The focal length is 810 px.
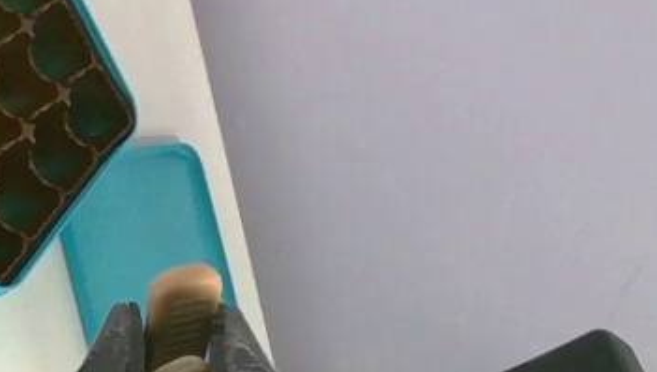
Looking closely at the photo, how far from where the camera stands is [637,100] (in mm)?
676

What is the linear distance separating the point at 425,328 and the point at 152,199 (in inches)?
11.48

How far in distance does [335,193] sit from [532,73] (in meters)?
0.194

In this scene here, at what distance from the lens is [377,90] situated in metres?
0.735

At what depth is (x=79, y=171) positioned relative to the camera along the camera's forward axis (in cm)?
43.7

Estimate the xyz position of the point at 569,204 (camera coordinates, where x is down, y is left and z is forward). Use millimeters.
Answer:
(16, -192, 699)

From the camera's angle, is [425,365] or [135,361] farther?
[425,365]

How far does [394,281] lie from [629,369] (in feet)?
1.835

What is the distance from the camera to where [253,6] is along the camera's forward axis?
76.0cm

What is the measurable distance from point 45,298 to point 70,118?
0.356 feet

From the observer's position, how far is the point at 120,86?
48.2 centimetres

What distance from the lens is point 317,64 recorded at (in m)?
0.748

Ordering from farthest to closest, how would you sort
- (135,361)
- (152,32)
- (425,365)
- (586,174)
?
(425,365) > (586,174) > (152,32) > (135,361)

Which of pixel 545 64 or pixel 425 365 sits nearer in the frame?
pixel 545 64

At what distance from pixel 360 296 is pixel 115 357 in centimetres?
66.0

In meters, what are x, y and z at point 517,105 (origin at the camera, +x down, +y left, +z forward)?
(-0.065, -0.151, 0.703)

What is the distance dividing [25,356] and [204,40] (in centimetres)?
42.4

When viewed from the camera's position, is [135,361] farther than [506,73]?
No

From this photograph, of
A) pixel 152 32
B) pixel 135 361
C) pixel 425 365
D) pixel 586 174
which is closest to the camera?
pixel 135 361

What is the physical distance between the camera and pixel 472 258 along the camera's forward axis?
2.381ft

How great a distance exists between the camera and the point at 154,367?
0.119 metres

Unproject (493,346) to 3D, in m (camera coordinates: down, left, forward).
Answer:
(0.141, -0.139, 0.729)

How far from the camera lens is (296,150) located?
0.762 meters
